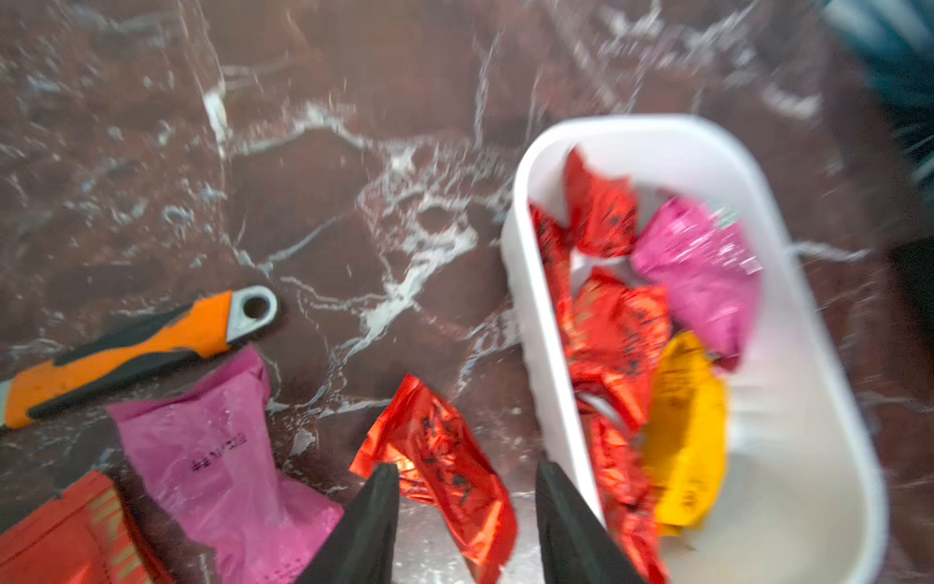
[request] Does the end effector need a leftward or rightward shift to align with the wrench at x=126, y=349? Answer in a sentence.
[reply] The wrench at x=126, y=349 lies to the gripper's left.
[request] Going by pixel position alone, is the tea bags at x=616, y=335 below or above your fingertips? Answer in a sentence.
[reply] The tea bags at x=616, y=335 appears above the fingertips in the camera image.
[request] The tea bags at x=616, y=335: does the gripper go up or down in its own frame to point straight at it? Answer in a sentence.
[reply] In the gripper frame, the vertical direction toward the tea bags at x=616, y=335 is down.
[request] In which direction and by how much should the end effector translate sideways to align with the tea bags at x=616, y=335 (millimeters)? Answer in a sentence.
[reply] Taken left-right from the claw, the tea bags at x=616, y=335 is located 90 millimeters right.
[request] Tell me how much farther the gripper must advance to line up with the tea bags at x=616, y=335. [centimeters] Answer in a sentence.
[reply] The forward distance from the fingertips along the gripper's axis to the tea bags at x=616, y=335 is 10.2 centimeters.
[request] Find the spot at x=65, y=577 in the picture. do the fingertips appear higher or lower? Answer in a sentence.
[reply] The fingertips are higher in the picture.
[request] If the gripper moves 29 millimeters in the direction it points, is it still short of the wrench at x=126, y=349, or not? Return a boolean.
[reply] true
